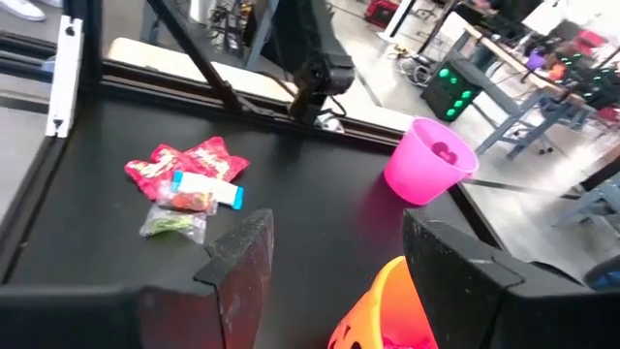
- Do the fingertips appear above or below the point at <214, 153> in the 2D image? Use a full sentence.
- In the 2D image, the fingertips are below the point at <214, 153>.
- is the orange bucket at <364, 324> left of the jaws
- Nope.
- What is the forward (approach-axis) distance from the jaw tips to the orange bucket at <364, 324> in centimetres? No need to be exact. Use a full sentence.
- Ignoring sideways offset, the orange bucket at <364, 324> is ahead of the fingertips along the gripper's pointing direction by 10 cm.
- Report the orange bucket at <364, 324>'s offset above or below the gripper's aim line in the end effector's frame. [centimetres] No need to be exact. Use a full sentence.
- The up/down move of the end effector in its own frame that lines it up with the orange bucket at <364, 324> is 15 cm down.
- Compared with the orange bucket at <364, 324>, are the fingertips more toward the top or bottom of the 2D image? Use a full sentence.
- The fingertips are closer to the top edge than the orange bucket at <364, 324>.
